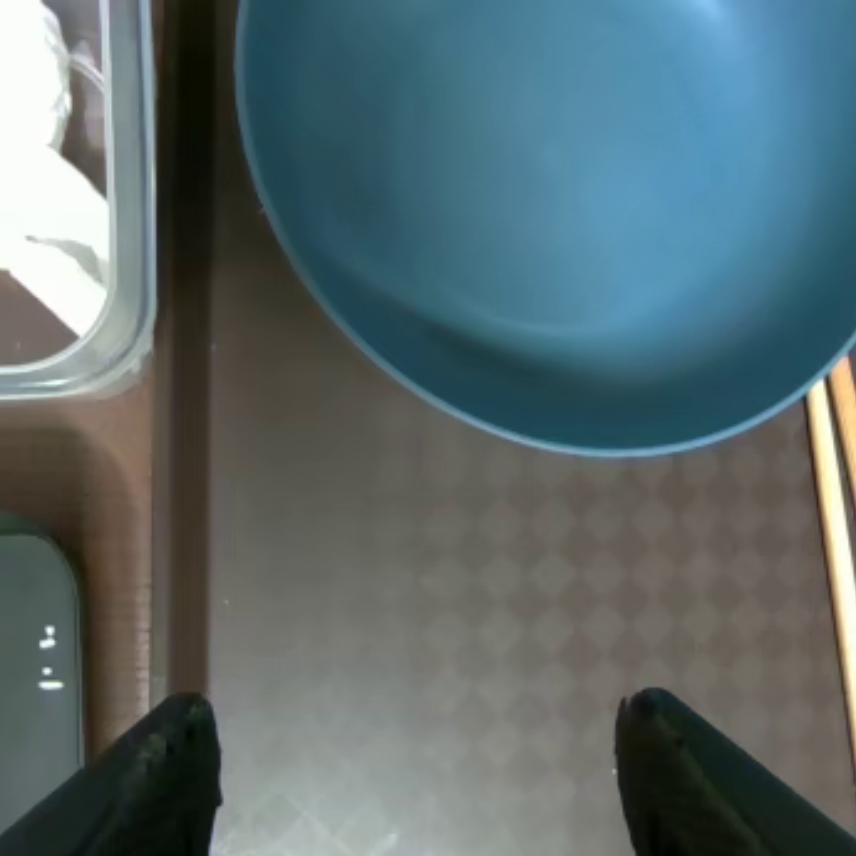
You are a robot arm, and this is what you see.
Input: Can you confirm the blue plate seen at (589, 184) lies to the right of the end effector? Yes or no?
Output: yes
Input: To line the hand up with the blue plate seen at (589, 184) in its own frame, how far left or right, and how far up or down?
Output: right by 57mm, up by 32mm
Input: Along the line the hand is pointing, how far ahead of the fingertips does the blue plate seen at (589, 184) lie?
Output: 212mm
